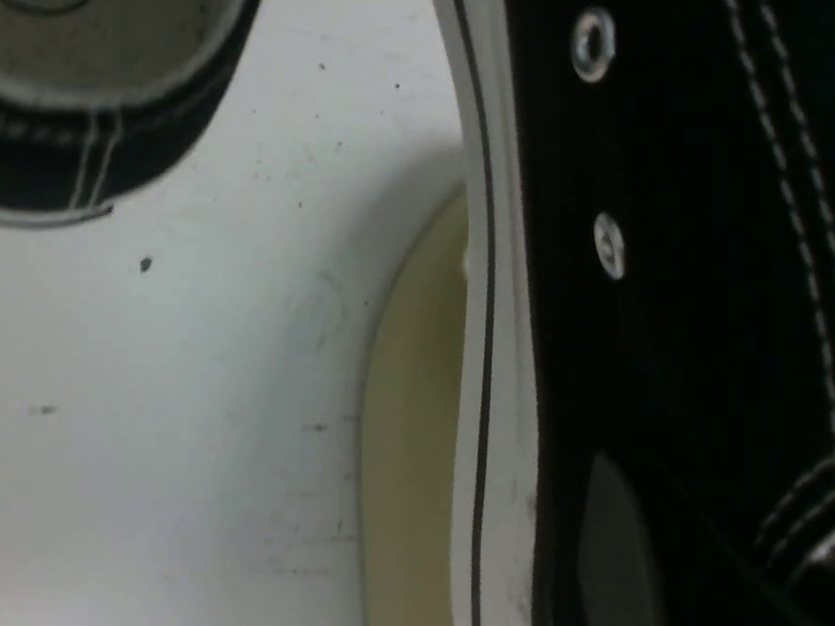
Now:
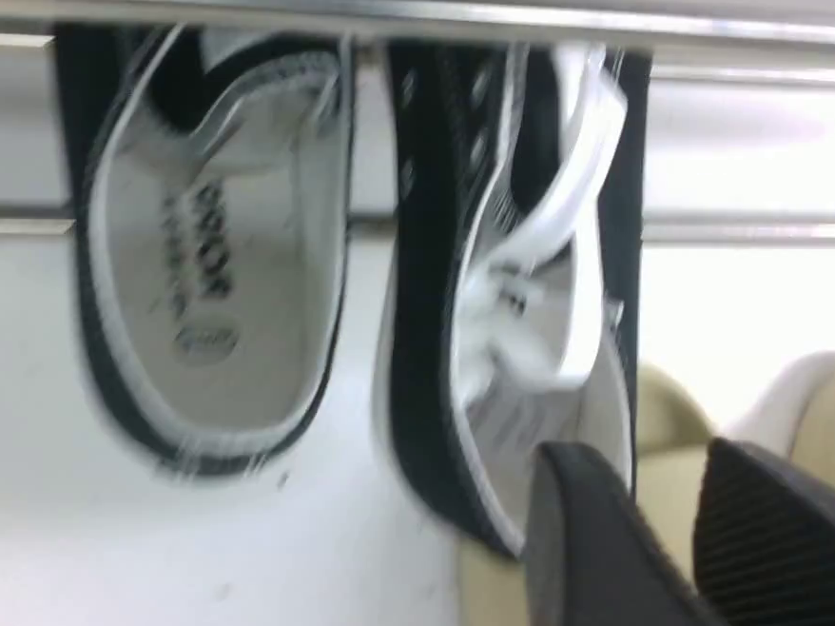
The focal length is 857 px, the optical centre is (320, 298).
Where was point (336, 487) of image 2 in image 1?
[211, 274]
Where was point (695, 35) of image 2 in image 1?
out of view
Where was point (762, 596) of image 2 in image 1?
on the gripper
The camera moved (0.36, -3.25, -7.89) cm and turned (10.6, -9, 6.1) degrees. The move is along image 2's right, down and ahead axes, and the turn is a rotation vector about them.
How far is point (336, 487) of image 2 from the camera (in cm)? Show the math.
Match in image 1: (211, 274)
Lens distortion: small
With the camera's turn undone = (211, 274) rotated by (-10.6, 9, -6.1) degrees = (352, 438)
Shift in y = 438 - 487 = -49 px
Pixels from centre = 438 - 298 = 140 px
Depth = (focal length × move down - pixels from centre × move ahead) / shift = (857 × (-3.25) - 140 × (-7.89)) / (-49) = (-2785.25 - (-1104.6)) / (-49) = -1680.65 / (-49) = 34.3 cm
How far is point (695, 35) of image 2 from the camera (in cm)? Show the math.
Match in image 1: out of view, so can't triangulate
Depth by eye ≈ 15.3 cm
